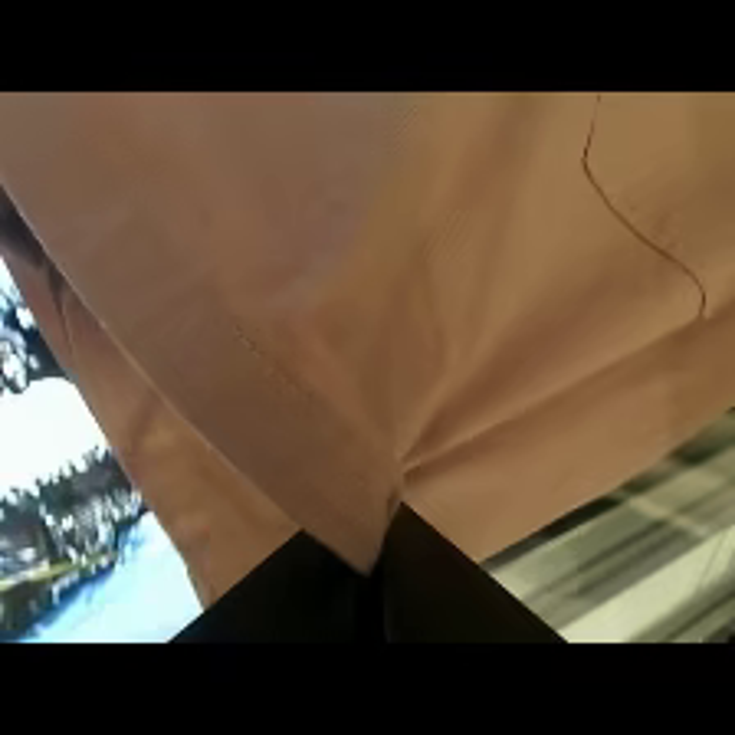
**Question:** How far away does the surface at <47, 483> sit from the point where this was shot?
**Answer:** Roughly 22.6 cm.

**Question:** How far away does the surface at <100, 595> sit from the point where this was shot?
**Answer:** Roughly 24.5 cm.

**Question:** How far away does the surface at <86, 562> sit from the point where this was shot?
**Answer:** Roughly 24.0 cm.

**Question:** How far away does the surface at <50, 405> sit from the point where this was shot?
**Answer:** Roughly 21.9 cm.

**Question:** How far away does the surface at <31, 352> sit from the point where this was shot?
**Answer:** Roughly 21.2 cm.

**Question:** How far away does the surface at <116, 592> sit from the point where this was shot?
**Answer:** Roughly 24.8 cm.

